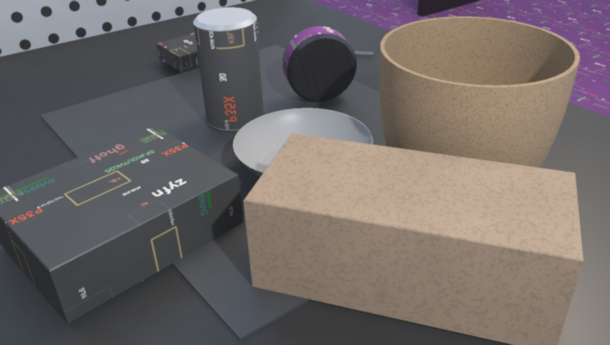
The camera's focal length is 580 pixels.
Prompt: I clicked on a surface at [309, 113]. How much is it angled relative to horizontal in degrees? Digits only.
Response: 62

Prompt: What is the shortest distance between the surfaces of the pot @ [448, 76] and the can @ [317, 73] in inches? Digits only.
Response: 4.1

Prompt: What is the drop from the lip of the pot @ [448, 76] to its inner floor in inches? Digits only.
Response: 4.6

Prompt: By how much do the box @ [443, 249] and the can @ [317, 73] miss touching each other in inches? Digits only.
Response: 8.3

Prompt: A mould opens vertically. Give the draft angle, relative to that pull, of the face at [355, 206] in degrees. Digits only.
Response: 90

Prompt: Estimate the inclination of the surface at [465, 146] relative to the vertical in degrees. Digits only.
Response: 6

